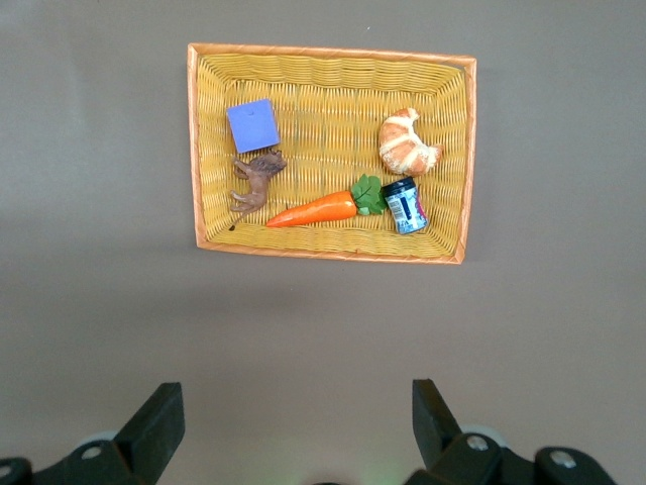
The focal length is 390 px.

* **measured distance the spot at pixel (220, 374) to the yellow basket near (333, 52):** 52.8 cm
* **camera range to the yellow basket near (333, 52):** 51.7 cm
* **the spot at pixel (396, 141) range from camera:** 55.7 cm
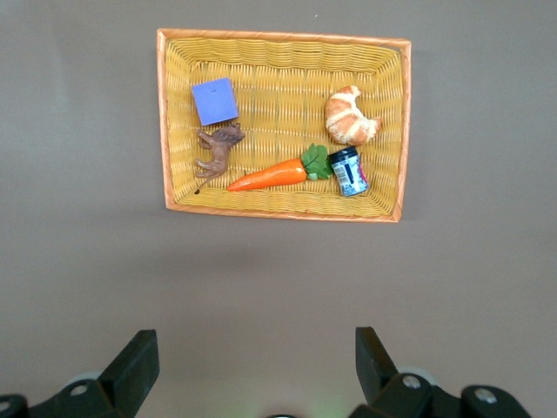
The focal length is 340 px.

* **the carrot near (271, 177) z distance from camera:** 58.4 cm
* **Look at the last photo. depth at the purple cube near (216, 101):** 53.1 cm
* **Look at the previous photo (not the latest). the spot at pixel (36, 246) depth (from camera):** 63.3 cm
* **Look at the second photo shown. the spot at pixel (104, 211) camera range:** 62.0 cm
